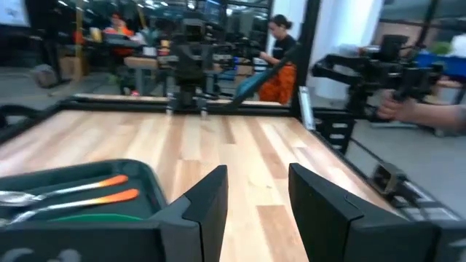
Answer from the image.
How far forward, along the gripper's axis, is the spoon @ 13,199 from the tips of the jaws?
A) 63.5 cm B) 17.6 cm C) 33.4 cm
B
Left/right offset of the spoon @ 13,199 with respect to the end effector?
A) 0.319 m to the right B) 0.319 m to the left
B
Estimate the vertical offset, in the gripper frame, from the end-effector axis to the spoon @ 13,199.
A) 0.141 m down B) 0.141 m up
A
